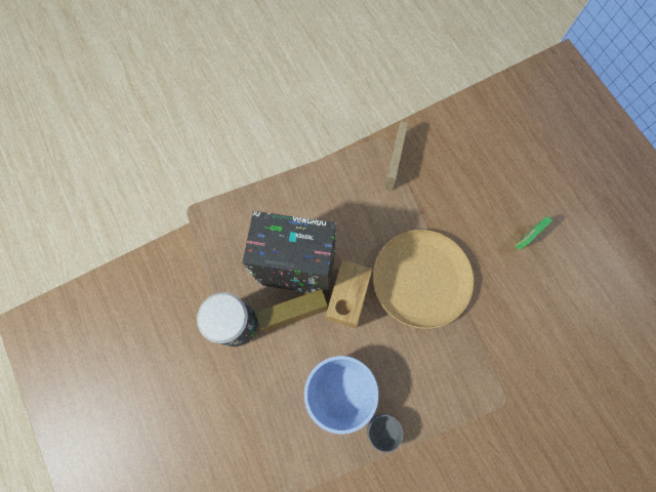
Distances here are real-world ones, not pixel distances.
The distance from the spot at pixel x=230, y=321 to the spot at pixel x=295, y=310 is 4.1 inches.
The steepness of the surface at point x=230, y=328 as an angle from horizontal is 0°.
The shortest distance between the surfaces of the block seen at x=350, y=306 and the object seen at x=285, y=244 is 0.3 inches.
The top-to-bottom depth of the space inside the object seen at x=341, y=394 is 2.7 inches.
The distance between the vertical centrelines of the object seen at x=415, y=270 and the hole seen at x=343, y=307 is 5.8 inches.
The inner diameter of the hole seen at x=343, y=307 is 1.0 inches.
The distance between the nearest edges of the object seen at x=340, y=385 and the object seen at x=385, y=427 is 0.4 inches.
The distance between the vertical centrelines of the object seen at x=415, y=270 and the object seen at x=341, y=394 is 9.1 inches.
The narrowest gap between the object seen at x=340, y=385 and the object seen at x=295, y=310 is 3.0 inches.
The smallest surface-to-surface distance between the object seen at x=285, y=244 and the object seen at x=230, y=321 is 1.6 inches.
